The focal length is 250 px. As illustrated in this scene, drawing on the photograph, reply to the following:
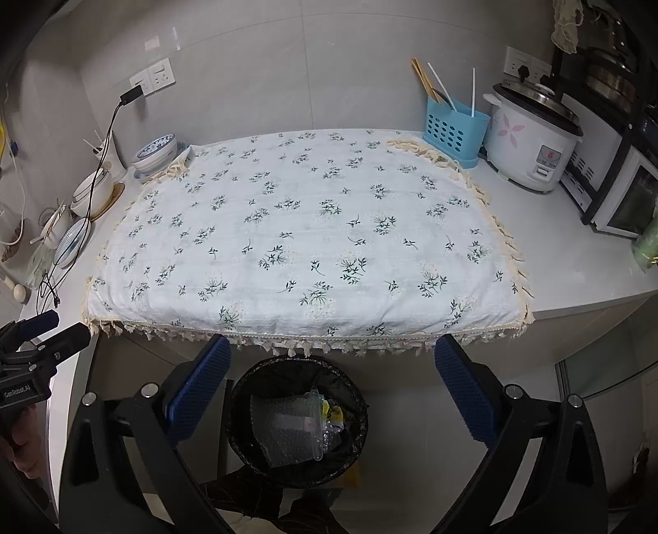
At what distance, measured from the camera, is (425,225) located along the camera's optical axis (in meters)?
0.392

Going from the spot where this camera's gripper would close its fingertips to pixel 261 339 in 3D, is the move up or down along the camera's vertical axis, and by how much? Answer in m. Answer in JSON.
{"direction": "down", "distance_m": 0.070}

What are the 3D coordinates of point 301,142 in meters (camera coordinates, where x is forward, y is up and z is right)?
(0.584, 0.318, -0.086)

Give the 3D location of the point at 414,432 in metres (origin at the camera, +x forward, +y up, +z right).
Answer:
(0.874, -0.699, 0.335)

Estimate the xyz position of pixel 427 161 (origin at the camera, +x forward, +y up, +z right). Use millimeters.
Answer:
(510, 239, 208)

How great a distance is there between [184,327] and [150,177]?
47.0 centimetres

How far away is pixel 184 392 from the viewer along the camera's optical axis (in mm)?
67

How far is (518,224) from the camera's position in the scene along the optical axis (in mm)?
391

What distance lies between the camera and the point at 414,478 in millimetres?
745

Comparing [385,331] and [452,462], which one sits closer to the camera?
[385,331]

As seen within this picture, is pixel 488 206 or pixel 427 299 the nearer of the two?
pixel 427 299

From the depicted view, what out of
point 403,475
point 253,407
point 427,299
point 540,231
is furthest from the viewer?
point 403,475

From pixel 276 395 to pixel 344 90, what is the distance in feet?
2.609

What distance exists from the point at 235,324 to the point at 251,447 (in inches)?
11.94

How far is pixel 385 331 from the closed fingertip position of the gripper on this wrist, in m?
0.204

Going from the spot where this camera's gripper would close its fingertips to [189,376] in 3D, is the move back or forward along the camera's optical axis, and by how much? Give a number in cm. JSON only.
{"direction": "back", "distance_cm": 5.5}

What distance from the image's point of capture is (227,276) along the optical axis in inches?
13.85

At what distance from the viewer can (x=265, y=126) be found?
2.010 ft

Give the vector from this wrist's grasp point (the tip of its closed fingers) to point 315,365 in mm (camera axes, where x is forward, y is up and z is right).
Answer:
(358, -161, -42)

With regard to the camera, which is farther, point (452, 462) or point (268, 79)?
point (452, 462)

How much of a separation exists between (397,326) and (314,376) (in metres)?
0.322

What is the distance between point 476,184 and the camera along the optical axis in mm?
451

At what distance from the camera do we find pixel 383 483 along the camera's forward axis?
0.743 m

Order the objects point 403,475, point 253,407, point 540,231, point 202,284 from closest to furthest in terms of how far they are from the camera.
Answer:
1. point 202,284
2. point 540,231
3. point 253,407
4. point 403,475

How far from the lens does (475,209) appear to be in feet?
1.351

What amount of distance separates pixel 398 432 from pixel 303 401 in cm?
57.4

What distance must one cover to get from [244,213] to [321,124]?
367 millimetres
